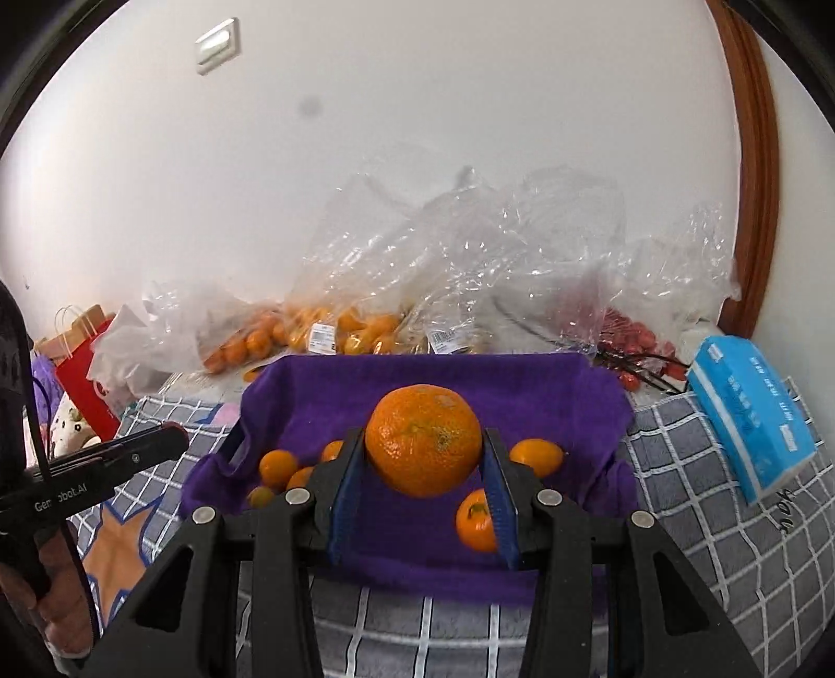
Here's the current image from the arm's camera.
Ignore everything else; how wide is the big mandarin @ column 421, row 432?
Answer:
about 4 cm
